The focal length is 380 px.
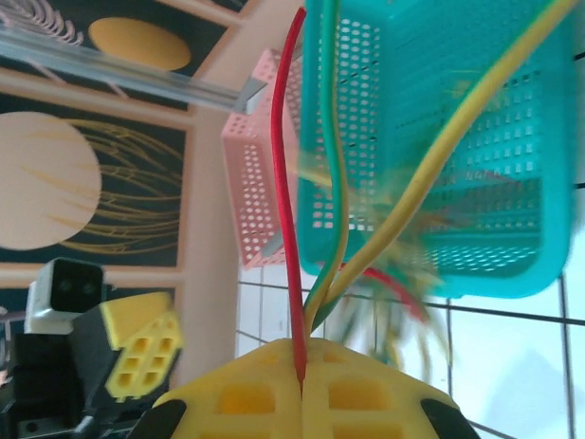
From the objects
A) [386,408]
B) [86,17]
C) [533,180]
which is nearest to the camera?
[386,408]

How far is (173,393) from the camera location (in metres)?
0.066

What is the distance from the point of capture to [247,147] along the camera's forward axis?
72.1 cm

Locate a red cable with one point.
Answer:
[281, 180]

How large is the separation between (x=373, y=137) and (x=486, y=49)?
0.477 ft

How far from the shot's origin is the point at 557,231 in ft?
0.636

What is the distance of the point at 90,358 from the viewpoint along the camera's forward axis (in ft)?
0.726

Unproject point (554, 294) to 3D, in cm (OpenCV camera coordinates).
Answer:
(20.1, 5.8, 28.5)

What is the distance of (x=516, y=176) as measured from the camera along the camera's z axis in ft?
1.035

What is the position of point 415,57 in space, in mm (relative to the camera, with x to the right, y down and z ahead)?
(138, -182, 419)

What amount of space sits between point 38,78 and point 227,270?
0.531 meters

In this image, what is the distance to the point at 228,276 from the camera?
853mm

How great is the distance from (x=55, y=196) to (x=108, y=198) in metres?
0.092

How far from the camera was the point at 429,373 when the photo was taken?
37.1 cm

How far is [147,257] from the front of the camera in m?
0.780

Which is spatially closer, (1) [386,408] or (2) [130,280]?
(1) [386,408]

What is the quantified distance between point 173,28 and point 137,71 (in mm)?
171

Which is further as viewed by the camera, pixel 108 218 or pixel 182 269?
pixel 182 269
